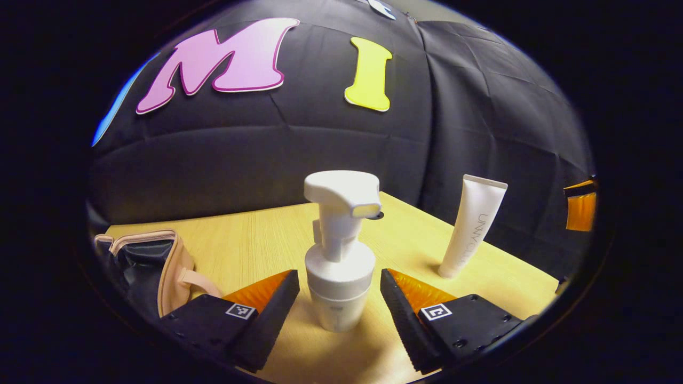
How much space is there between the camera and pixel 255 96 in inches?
10.25

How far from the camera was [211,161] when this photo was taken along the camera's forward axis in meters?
0.282

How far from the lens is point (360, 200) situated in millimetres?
71

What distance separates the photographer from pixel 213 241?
26.6cm

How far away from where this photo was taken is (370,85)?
383mm

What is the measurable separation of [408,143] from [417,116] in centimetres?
12.8

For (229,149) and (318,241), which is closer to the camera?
(318,241)

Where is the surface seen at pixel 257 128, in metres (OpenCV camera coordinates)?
(-0.181, -0.160, 0.302)

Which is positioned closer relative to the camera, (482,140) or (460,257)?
(460,257)

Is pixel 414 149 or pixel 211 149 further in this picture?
pixel 414 149

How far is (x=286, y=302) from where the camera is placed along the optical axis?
3.89 inches

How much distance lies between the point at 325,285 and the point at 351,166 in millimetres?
420

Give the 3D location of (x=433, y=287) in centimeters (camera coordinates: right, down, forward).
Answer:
(6.3, 7.5, 9.5)

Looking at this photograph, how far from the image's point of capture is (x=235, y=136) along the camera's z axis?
28.4 cm

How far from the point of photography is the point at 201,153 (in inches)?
10.17

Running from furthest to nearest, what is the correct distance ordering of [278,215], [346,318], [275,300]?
1. [278,215]
2. [346,318]
3. [275,300]

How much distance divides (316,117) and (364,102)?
0.477ft

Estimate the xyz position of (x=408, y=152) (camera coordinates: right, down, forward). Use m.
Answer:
(0.227, -0.176, 0.570)

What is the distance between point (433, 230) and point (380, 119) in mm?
371

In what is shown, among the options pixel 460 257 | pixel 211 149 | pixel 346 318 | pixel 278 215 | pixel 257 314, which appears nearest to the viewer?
pixel 257 314

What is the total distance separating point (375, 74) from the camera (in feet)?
1.227

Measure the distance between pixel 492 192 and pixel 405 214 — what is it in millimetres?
298

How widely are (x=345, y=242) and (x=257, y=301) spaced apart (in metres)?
0.074
